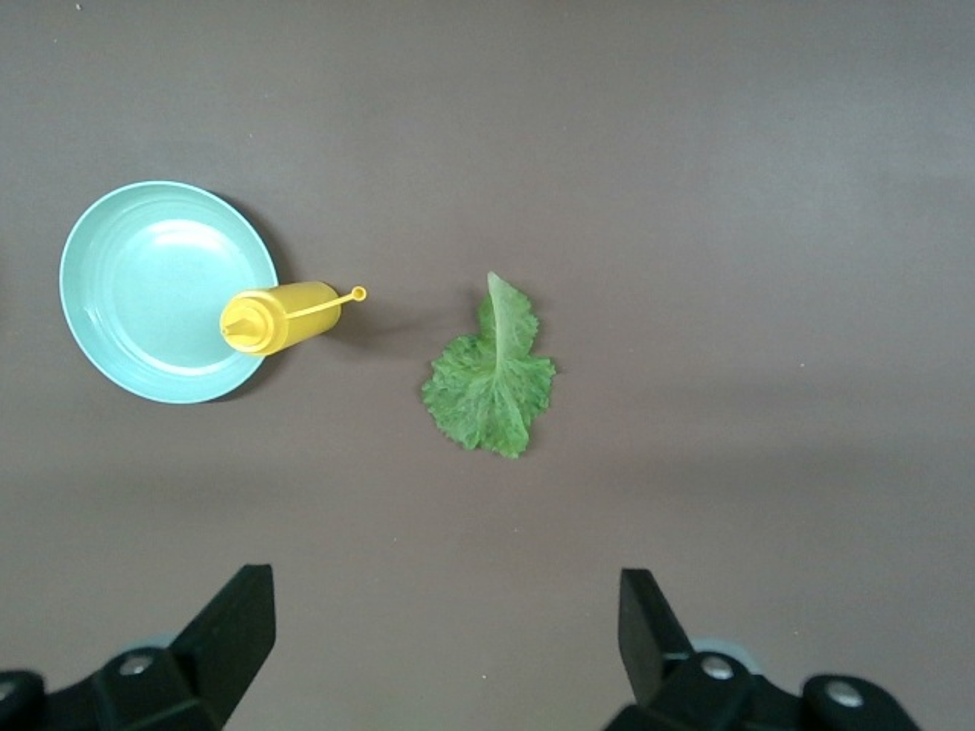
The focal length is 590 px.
If a wiper moved rightward across the whole photo, which would it pass later, the yellow squeeze bottle at [262, 320] or the leaf? The leaf
When the leaf and the yellow squeeze bottle at [262, 320] are slid together sideways, which edge of the leaf makes contact, right or left? Left
